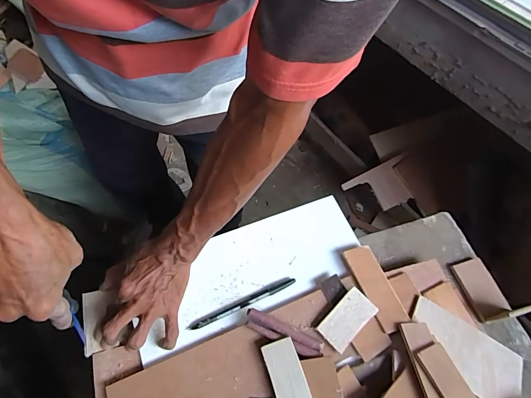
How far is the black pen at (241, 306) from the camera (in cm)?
46.1
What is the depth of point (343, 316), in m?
0.435
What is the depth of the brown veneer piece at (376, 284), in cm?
46.6
